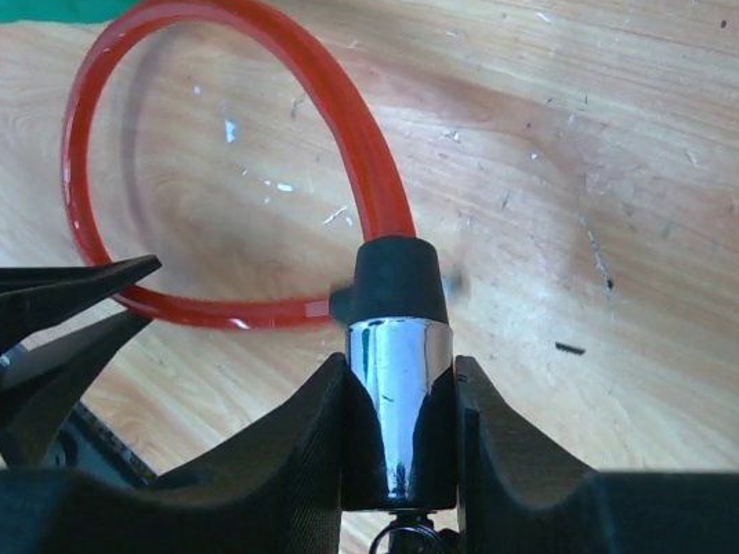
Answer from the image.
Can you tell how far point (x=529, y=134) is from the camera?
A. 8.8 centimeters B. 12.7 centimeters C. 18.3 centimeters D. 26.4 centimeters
C
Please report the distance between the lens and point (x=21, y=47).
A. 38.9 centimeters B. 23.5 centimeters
A
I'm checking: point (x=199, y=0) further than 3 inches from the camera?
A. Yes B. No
A
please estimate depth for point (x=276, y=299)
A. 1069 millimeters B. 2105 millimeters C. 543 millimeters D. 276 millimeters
D
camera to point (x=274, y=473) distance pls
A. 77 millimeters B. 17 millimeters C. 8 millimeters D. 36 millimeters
A
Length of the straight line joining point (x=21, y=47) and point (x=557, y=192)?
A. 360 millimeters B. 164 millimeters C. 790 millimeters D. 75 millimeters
A
